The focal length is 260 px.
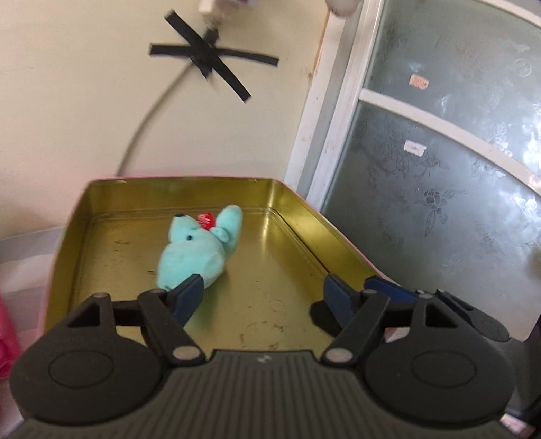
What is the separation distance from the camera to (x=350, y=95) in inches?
16.79

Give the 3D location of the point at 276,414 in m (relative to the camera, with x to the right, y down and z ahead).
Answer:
(0.002, 0.039, 0.041)

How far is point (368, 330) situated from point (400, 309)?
2.5 cm

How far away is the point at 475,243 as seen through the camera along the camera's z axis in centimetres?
31.8

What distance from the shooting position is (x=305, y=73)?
45.7cm

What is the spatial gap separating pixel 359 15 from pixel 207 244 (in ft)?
1.606

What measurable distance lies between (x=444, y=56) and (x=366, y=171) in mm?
268

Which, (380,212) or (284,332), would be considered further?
(380,212)

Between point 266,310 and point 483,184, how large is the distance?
36.7 centimetres

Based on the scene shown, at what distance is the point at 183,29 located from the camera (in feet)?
0.883

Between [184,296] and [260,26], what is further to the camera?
[260,26]

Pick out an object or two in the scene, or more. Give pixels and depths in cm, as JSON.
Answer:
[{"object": "gold tin", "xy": [303, 211], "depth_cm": 36.7}, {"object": "teal plush toy", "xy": [196, 252], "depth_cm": 23.8}]

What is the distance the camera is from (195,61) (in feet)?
1.013

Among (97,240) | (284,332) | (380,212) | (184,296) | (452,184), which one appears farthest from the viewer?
(380,212)

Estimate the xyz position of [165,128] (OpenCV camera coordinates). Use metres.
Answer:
(-0.154, -0.136, 0.343)

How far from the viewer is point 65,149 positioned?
9.93 inches

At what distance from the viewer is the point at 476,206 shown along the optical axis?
310 millimetres

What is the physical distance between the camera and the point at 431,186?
36.5 centimetres
